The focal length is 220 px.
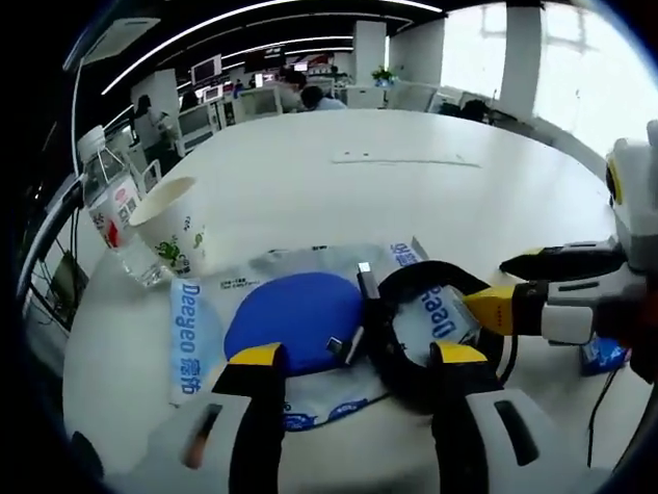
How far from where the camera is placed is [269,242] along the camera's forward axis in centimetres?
21.7

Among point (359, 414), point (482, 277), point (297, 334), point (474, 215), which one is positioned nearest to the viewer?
point (359, 414)

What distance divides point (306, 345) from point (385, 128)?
56.5 centimetres

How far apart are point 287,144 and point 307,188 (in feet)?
0.768

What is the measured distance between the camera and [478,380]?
2.39 inches

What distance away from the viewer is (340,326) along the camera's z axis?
0.443ft

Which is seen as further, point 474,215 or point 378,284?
point 474,215

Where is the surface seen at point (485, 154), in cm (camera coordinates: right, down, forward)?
(37.3, -23.1, 40.0)

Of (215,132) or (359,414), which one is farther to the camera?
(215,132)

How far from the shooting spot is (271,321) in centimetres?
14.0

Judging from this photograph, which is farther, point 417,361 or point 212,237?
point 212,237

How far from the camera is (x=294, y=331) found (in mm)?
135

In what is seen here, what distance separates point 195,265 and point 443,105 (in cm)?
283.7

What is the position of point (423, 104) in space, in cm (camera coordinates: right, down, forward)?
(73.3, -117.1, 139.5)

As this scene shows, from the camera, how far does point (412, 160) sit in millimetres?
348

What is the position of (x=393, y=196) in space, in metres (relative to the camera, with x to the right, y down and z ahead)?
(0.080, -0.064, 0.262)

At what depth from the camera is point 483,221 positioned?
0.219 metres

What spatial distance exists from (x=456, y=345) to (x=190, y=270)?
0.216m

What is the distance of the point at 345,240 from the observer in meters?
0.209

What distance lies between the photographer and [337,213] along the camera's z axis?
9.54 inches

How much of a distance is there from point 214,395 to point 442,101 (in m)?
3.214

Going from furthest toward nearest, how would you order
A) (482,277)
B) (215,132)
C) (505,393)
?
(215,132) > (482,277) > (505,393)

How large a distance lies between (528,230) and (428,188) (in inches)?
6.13
